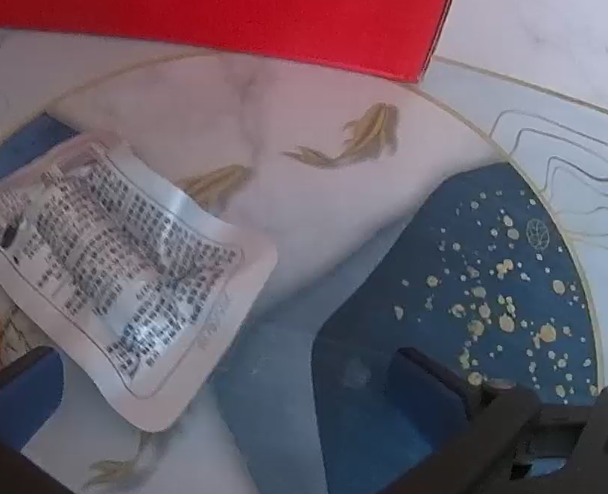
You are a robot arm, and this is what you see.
Operator: Quick one: point 521,172 nearer the lens than point 213,418?
Robot: No
Operator: Distance of point 246,451 from the lens?
Robot: 0.152 m
Operator: How much distance separates the camera from point 69,49?
Robot: 0.228 m
Operator: camera to point 396,64 distance pls
Robot: 0.223 m
Operator: For this image, determine the depth of point 187,256.
Robot: 0.168 m
Operator: Distance of point 60,305 from the lens?
Robot: 0.158 m
